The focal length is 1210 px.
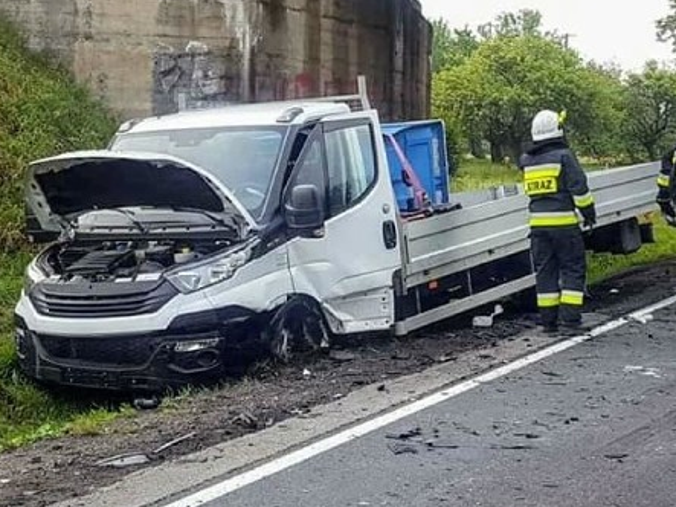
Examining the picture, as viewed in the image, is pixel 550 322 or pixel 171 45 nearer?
pixel 550 322

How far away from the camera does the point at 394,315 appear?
9.59 m

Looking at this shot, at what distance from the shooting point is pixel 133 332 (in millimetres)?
7940

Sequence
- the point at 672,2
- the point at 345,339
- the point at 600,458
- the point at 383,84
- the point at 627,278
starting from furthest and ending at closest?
the point at 672,2 → the point at 383,84 → the point at 627,278 → the point at 345,339 → the point at 600,458

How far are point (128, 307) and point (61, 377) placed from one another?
2.48 ft

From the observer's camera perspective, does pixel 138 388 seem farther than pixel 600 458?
Yes

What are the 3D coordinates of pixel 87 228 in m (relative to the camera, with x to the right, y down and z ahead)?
(-1.76, -0.18, 8.66)

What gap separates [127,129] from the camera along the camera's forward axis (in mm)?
9713

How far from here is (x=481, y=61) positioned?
147ft

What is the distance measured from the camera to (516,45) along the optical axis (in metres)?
45.2

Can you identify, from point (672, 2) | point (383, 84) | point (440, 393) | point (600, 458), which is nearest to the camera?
point (600, 458)

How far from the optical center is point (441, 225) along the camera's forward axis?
33.4 feet

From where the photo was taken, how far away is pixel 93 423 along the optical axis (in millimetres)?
7671

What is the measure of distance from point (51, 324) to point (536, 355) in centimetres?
353

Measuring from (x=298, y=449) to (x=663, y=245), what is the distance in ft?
45.3

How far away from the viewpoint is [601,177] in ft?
42.6

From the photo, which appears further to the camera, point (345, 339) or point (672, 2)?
point (672, 2)

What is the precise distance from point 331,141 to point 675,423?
369cm

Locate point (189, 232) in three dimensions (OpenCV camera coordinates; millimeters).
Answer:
(-1008, -142, 8325)

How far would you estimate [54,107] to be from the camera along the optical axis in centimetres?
1398

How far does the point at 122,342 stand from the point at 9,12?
8.23 meters

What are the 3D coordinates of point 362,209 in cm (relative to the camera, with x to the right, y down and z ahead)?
(19, -34, 934)

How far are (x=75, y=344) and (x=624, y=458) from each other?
3.80 m
